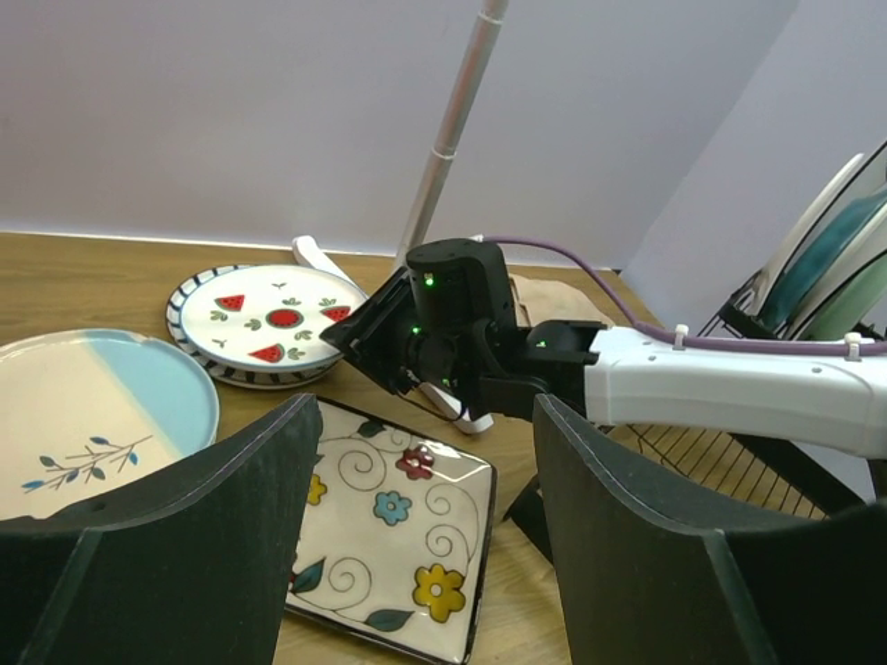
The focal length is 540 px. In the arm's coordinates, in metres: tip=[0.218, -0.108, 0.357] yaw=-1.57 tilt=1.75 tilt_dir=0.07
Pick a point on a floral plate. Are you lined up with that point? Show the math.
Floral plate: at (398, 516)
Spot straight below the gripper: below the image
Error right in the image ≈ 0.076 m
Error up in the image ≈ 0.185 m
Image right, in the arm's axes = (cos(yaw), sin(yaw)) = (cos(-1.57), sin(-1.57)) = (0.001, -1.000)
Image up, in the arm's axes = (-sin(yaw), cos(yaw)) = (1.000, 0.001)
Move = error right × image right + error up × image up = 0.076 × (0.001, -1.000) + 0.185 × (1.000, 0.001) = (0.185, -0.076) m
Goal = tip + move = (0.218, -0.108) + (0.185, -0.076) = (0.403, -0.184) m
Distance to move = √(0.185² + (-0.076)²) = 0.200 m
Lined up (within 0.02 m)? 0.200 ≥ 0.02, so no
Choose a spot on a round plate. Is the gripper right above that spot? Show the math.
Round plate: at (103, 408)
Spot straight below the gripper: below the image
Error right in the image ≈ -0.196 m
Error up in the image ≈ 0.217 m
Image right, in the arm's axes = (cos(yaw), sin(yaw)) = (cos(-1.57), sin(-1.57)) = (0.001, -1.000)
Image up, in the arm's axes = (-sin(yaw), cos(yaw)) = (1.000, 0.001)
Move = error right × image right + error up × image up = -0.196 × (0.001, -1.000) + 0.217 × (1.000, 0.001) = (0.217, 0.196) m
Goal = tip + move = (0.218, -0.108) + (0.217, 0.196) = (0.435, 0.088) m
Distance to move = √(0.217² + 0.196²) = 0.292 m
Lined up (within 0.02 m)? 0.292 ≥ 0.02, so no
